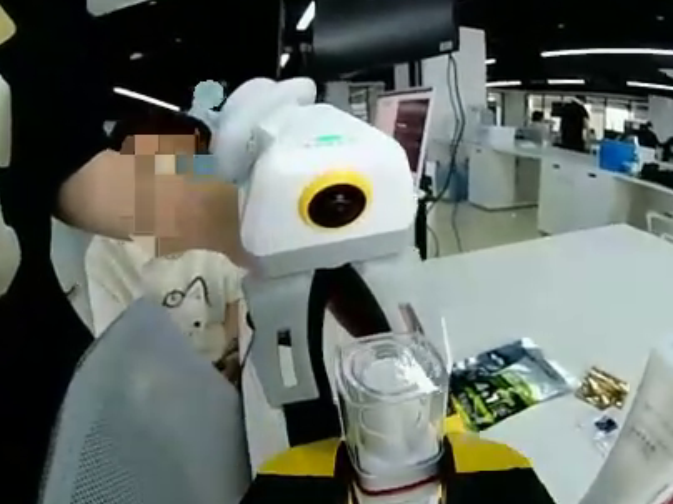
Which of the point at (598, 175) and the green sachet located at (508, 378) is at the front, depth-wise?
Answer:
the green sachet located at (508, 378)
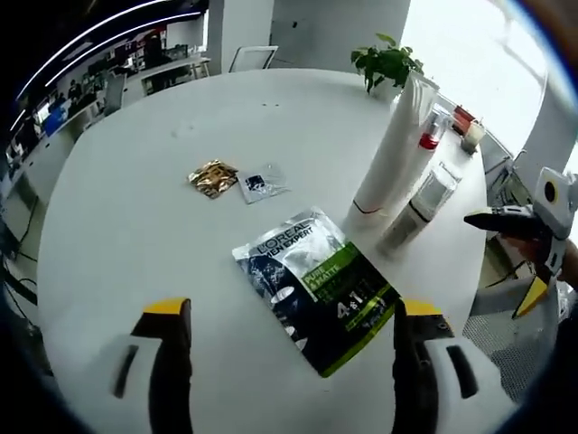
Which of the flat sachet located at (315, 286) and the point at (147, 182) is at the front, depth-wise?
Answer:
the flat sachet located at (315, 286)
